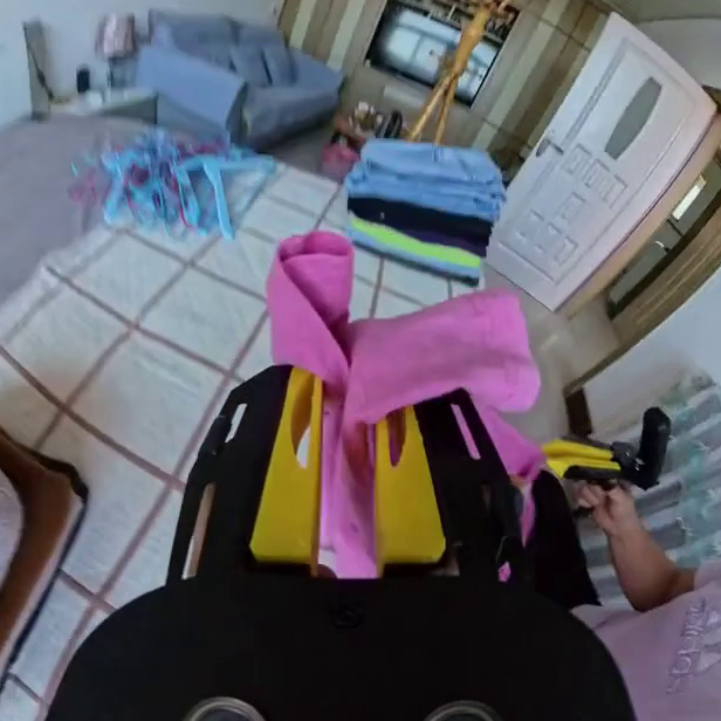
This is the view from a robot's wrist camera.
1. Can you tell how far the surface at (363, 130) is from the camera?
Roughly 248.2 cm.
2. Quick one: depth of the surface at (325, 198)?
Roughly 105.7 cm.
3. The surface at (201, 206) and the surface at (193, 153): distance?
Roughly 24.9 cm.
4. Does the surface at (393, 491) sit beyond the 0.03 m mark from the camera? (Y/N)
Y.
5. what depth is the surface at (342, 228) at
Roughly 95.9 cm.
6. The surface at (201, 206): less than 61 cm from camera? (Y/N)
N.
